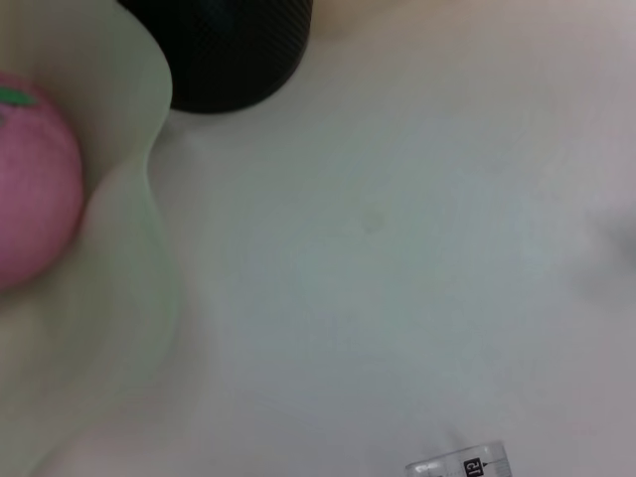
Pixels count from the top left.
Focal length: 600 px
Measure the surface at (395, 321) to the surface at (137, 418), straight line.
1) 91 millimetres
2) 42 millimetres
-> 1
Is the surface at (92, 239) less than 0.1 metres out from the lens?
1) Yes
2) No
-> 2
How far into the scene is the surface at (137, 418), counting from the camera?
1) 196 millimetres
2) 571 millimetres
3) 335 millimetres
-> 1
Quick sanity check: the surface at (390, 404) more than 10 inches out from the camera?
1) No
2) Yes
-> 1
